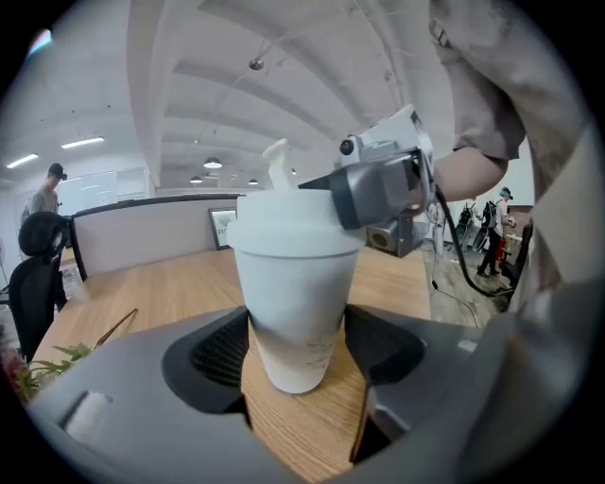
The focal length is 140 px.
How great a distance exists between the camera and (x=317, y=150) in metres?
5.68

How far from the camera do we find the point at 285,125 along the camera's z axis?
155.75 inches

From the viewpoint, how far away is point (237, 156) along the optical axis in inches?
217.70

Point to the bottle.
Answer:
(295, 312)

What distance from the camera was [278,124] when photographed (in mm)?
3859

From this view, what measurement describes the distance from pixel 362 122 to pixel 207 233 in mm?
5348

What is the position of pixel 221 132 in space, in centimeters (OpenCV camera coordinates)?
(-257.8, -362.5, 373.3)

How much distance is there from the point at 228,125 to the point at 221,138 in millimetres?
821

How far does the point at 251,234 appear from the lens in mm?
58

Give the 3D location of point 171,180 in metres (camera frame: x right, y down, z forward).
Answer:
(-5.370, -2.579, 4.541)

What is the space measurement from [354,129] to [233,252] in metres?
5.80

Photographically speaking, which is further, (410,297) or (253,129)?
(253,129)

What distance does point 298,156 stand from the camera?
6147 millimetres

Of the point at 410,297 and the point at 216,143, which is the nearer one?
the point at 410,297

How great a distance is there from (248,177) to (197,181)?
271.1cm

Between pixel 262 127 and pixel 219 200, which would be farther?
pixel 262 127

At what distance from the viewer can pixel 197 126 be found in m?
3.06

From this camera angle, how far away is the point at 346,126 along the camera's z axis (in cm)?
394.2
